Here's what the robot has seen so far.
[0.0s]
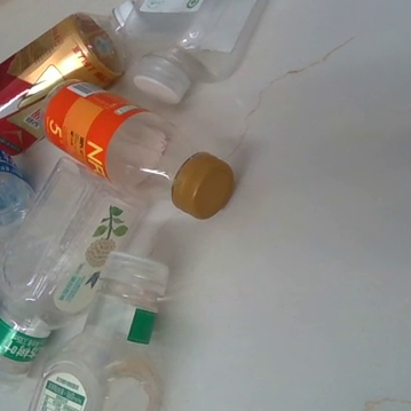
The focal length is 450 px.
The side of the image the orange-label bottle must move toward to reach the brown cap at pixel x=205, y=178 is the right.
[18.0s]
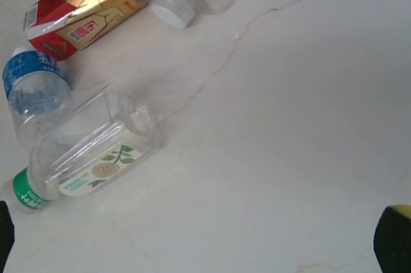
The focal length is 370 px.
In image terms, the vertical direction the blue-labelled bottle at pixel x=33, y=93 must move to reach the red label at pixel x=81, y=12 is up.
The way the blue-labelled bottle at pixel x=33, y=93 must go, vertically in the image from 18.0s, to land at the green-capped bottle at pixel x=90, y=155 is down.
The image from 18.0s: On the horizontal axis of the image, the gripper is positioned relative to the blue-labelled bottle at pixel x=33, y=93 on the right.
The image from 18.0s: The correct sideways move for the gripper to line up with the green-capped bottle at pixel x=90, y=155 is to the left.
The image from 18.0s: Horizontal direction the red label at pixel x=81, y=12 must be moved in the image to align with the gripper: right.
